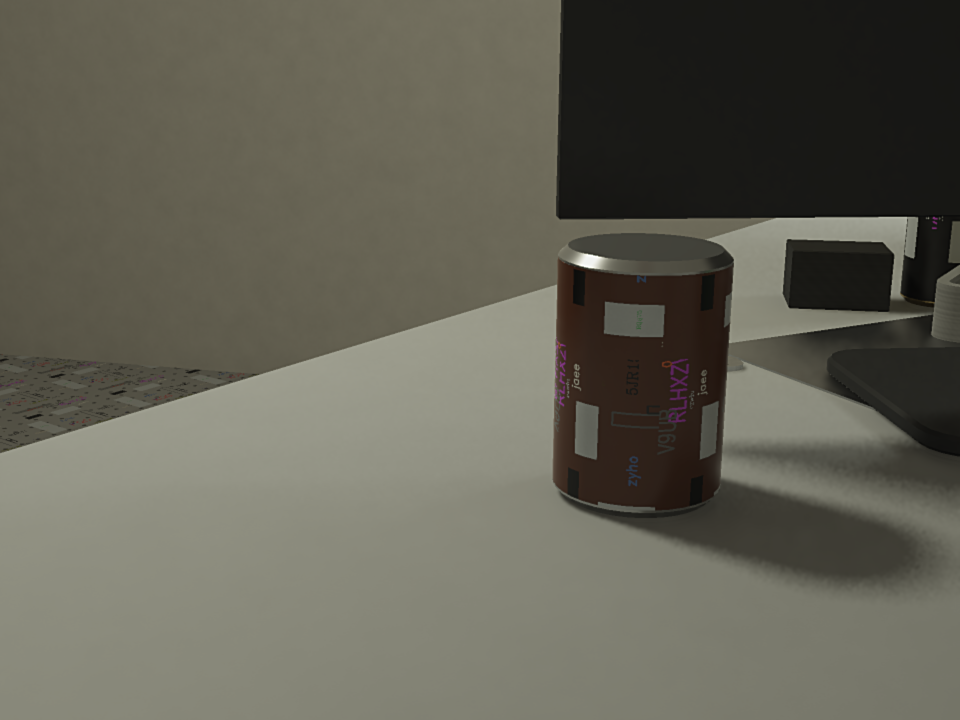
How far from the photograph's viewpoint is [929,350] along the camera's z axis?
773 mm

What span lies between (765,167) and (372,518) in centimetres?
27.1

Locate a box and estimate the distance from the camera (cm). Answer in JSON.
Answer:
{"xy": [838, 275], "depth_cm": 91.5}

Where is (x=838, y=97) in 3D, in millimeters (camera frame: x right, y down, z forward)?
(178, -131, 645)

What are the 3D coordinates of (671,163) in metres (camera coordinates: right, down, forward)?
(0.095, -0.098, 0.645)

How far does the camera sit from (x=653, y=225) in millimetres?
3432

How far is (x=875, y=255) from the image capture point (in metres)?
0.908

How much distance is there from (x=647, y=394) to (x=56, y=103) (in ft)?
11.633

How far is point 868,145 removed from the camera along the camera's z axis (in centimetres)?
65.3

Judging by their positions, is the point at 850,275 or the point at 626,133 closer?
the point at 626,133

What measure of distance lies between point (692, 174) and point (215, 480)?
0.277 metres

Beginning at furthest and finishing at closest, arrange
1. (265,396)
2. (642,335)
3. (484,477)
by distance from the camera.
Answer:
(265,396) > (484,477) > (642,335)

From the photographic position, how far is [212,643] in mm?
437

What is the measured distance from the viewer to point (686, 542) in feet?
1.713

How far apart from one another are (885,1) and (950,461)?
22.6cm

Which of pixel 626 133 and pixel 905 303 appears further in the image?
pixel 905 303

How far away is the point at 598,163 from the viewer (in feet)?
2.104

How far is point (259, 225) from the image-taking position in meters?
3.693
